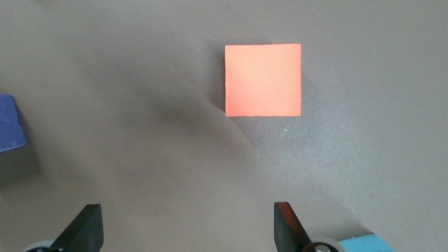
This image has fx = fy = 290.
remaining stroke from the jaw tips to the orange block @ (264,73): 3.3 inches
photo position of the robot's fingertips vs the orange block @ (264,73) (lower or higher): lower
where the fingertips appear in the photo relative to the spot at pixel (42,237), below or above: above
